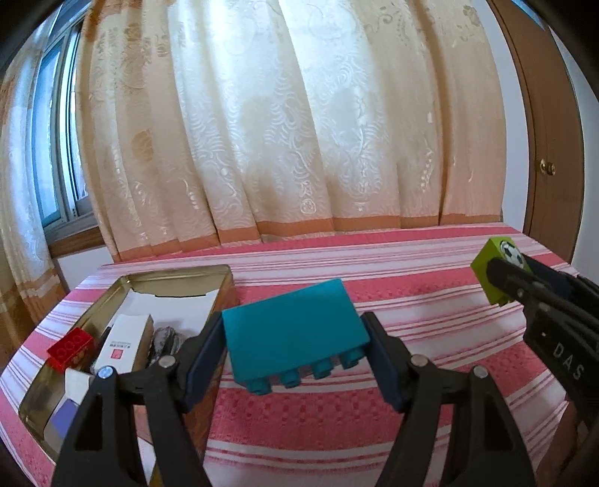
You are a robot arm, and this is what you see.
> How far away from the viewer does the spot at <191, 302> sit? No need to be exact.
That's 0.28 m.
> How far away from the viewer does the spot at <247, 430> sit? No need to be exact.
That's 0.13 m.
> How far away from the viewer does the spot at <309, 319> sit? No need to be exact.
That's 0.10 m.
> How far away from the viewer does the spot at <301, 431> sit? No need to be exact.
That's 0.13 m.
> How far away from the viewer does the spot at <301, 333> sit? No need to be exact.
That's 0.10 m.
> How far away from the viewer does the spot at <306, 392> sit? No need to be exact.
That's 0.16 m.
